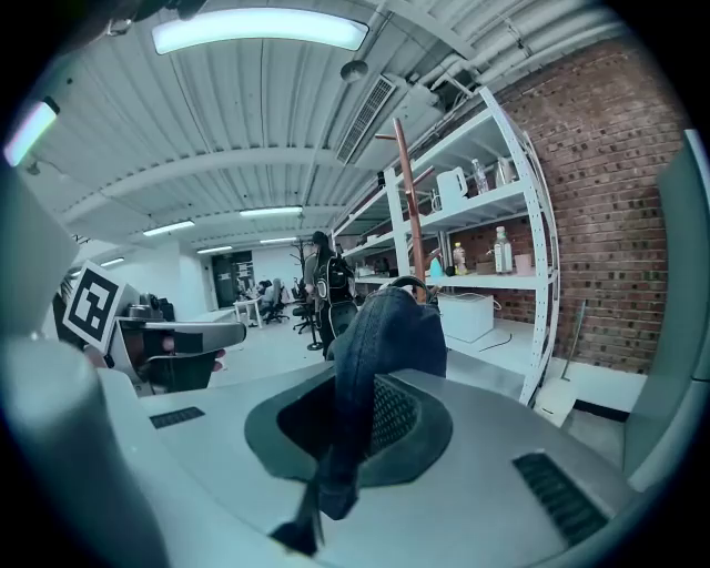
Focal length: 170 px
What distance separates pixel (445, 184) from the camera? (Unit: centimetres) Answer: 89.4 cm
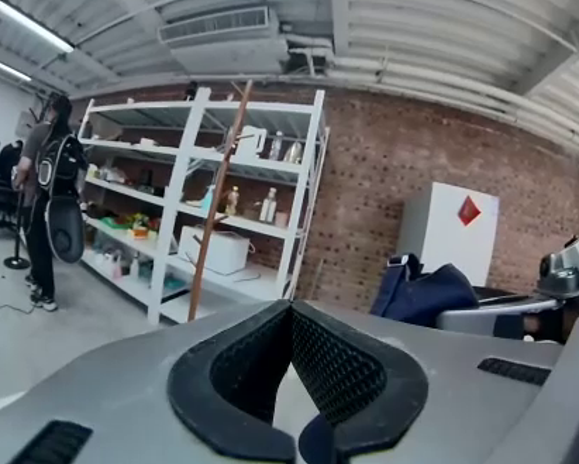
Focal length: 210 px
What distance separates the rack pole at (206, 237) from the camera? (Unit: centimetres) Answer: 88.9 cm
